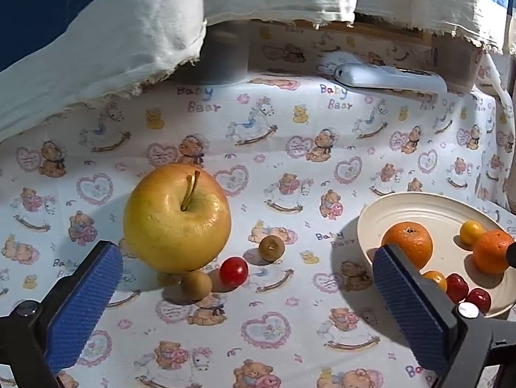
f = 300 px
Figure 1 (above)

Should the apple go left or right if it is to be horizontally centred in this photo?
Right.

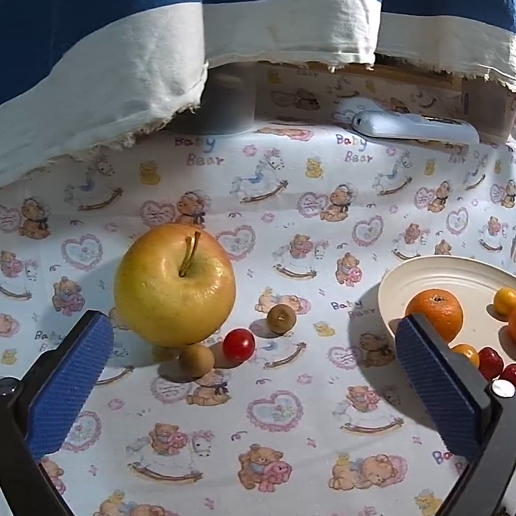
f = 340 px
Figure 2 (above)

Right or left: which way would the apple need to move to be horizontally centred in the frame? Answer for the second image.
Right.

